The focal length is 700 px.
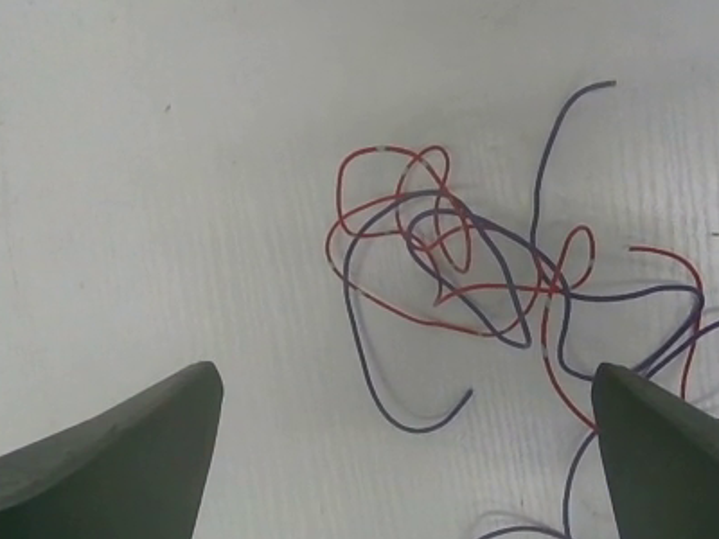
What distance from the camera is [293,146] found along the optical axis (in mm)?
276

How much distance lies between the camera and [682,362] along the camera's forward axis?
241mm

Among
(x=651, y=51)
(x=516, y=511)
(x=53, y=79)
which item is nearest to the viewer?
(x=651, y=51)

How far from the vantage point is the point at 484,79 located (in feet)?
0.830

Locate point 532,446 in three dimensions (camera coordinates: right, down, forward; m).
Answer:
(0.066, 0.067, 0.259)

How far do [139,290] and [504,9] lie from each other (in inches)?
7.18

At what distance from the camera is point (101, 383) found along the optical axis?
31.0 cm

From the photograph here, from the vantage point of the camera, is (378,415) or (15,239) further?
(15,239)

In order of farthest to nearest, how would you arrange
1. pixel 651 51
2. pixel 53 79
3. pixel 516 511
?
pixel 53 79
pixel 516 511
pixel 651 51

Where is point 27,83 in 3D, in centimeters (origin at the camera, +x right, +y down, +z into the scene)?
(-13.8, -7.8, 30.7)

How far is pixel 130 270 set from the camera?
0.301 metres

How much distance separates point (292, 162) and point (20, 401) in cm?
16.9

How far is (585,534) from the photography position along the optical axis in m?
0.257

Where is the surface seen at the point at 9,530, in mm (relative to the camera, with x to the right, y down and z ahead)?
(-37, 28, 74)

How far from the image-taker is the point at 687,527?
9.6 cm

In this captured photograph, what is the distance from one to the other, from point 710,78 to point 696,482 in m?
0.182

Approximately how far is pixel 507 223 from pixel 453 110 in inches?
1.80

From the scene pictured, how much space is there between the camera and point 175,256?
29.4 centimetres

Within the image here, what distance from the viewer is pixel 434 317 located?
26.5 centimetres

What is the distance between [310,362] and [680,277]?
0.470ft

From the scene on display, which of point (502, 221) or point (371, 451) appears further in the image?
point (371, 451)

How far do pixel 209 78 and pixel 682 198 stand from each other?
0.601 feet

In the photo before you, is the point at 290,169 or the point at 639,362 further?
the point at 290,169
